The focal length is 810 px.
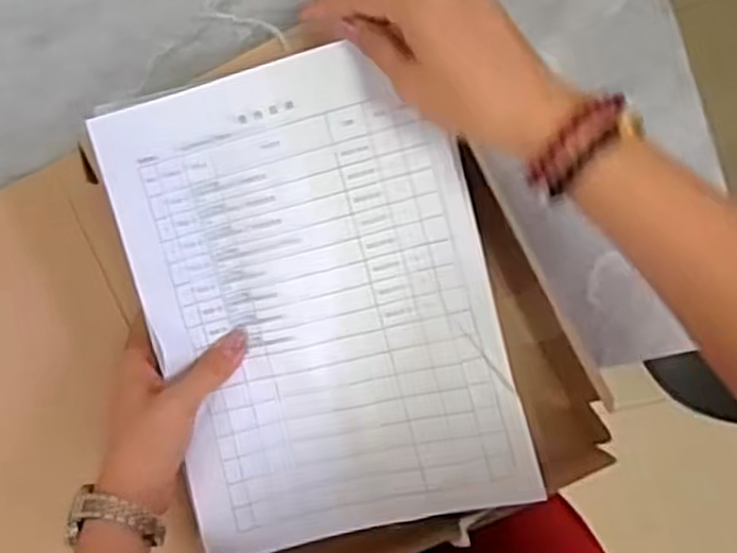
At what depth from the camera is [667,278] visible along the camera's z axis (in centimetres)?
41.0

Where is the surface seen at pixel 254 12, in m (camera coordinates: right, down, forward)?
(-0.084, -0.193, 0.579)

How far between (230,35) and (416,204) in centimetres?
19.3

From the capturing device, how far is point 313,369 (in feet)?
1.74

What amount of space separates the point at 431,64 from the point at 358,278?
0.15 metres

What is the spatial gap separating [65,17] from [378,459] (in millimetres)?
384

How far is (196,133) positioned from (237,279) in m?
0.10

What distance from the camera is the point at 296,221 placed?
1.684 ft

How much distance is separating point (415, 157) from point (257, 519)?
0.808 feet

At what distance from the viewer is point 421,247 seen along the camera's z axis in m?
0.52

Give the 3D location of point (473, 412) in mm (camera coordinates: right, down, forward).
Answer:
(57, 81, 525)

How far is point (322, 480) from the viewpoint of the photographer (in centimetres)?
53.1

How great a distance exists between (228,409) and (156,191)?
14.8 cm

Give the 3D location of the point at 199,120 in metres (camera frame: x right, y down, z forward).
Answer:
(-0.107, -0.099, 0.498)

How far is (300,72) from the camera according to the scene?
1.618 ft

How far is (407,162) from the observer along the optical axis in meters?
0.51

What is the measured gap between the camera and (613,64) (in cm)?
61.3

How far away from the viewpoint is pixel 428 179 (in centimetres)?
51.3
